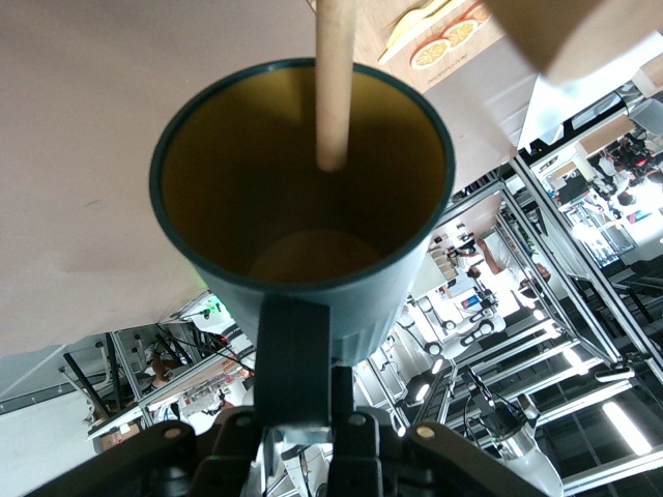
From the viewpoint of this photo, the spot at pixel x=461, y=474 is 3.7 inches away.
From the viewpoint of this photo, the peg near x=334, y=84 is 4.5 inches away.
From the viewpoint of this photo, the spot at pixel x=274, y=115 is 5.7 inches away.
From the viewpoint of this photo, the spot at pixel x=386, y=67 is 21.4 inches away.
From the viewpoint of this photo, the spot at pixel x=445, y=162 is 4.5 inches away.
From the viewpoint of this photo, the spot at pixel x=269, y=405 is 3.7 inches away.
